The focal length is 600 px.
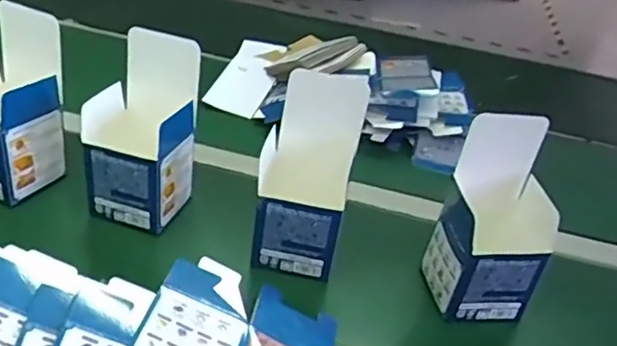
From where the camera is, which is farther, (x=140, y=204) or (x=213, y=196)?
(x=213, y=196)

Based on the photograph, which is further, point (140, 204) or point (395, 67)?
point (395, 67)

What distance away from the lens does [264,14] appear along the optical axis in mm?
1228

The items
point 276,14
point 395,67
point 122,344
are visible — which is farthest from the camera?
point 276,14

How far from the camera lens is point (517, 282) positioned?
21.54 inches

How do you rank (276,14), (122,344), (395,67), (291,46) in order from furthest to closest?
(276,14) > (291,46) > (395,67) > (122,344)

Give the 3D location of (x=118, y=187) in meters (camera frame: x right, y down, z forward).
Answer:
(-0.191, 0.014, 0.600)

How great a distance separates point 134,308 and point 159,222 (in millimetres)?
162

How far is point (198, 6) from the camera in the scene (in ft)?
4.306

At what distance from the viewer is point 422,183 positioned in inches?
29.82

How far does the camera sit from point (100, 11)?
148.1 cm

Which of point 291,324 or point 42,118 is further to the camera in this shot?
point 42,118

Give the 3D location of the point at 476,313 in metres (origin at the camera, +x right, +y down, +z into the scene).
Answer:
(0.159, 0.133, 0.567)

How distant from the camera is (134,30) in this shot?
24.01 inches

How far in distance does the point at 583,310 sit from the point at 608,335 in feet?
0.148

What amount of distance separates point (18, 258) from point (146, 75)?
240mm

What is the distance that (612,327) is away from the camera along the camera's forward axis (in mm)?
708

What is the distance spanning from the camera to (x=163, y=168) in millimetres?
592

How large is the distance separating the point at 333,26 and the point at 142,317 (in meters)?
0.843

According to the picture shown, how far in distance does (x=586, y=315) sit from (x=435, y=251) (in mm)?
256

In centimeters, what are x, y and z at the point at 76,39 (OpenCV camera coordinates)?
(-37.2, -21.5, 96.1)

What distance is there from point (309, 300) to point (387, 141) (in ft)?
0.990

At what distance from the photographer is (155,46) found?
23.90 inches
